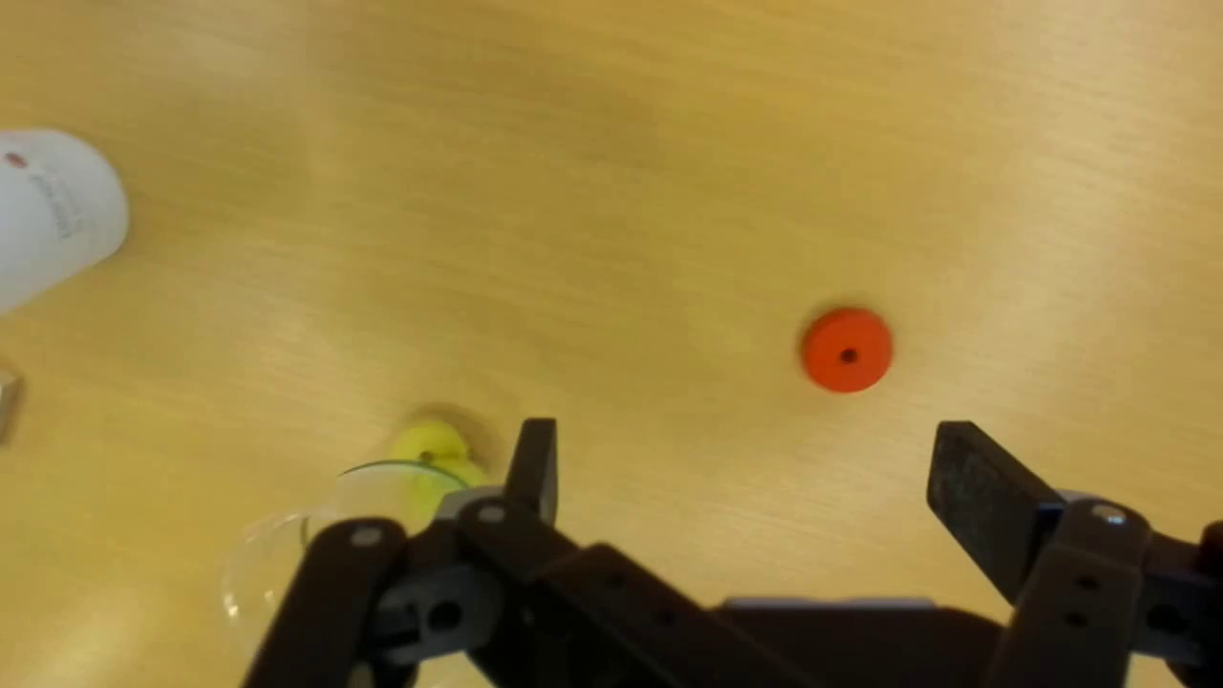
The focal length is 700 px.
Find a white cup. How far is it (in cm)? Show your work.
Location: (61, 189)
Edges: (64, 134), (64, 279)
Size in pixels = 279 - 134 = 145 px
Actual size ~ 6.3 cm
Distance = focal length * actual size / size in pixels = 700 * 6.3 / 145 = 30.4 cm
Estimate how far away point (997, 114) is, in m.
0.264
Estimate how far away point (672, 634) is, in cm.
8.2
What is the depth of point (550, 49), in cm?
27.3
